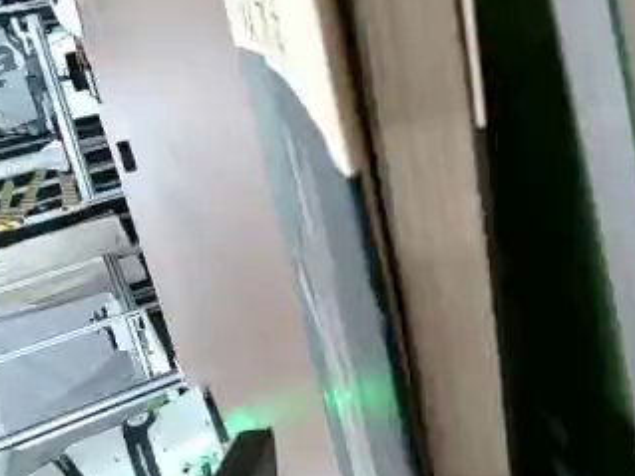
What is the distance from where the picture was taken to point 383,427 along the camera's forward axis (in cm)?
10.8

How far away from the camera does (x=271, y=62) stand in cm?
15.8

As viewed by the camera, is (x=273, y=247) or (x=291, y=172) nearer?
(x=291, y=172)

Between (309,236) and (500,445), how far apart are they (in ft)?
0.220

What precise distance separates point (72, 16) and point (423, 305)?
158.2cm

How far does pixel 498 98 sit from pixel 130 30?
870mm

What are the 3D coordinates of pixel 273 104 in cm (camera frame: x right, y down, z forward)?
(-0.9, -3.0, 17.5)

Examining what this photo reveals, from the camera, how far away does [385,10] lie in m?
0.076

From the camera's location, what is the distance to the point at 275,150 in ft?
0.663

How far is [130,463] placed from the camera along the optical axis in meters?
1.339

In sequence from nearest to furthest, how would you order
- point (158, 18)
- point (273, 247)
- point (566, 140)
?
point (566, 140) < point (273, 247) < point (158, 18)

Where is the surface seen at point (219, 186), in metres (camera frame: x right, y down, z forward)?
(-0.081, -0.045, 0.674)

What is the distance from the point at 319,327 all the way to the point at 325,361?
0.056 ft

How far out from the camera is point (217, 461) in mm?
1363

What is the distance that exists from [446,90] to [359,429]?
0.075m

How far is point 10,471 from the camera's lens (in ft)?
4.241

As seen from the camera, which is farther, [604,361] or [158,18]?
[158,18]

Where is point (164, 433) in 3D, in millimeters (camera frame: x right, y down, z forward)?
(-249, 323, 1361)

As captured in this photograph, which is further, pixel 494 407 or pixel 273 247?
pixel 273 247

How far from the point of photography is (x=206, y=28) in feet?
1.742

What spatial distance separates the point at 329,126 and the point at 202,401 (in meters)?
1.363

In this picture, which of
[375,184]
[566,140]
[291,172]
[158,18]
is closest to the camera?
[375,184]

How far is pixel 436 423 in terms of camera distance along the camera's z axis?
0.304ft
